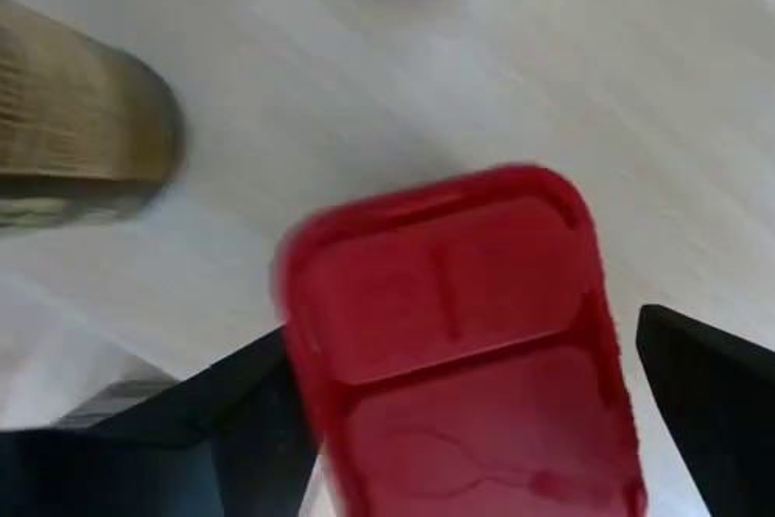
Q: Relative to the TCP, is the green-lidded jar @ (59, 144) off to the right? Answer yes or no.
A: No
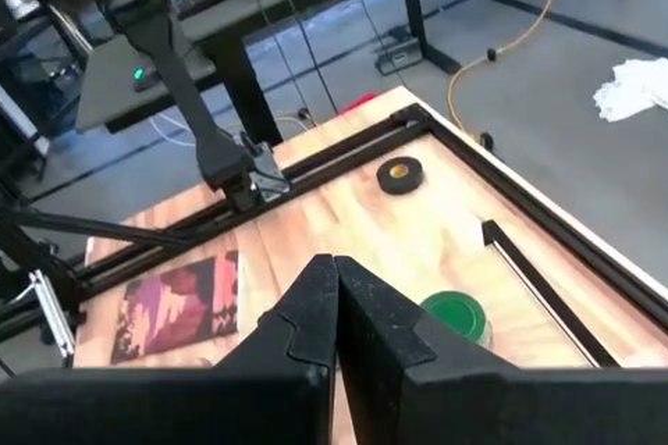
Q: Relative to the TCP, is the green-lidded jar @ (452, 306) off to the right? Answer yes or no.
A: Yes
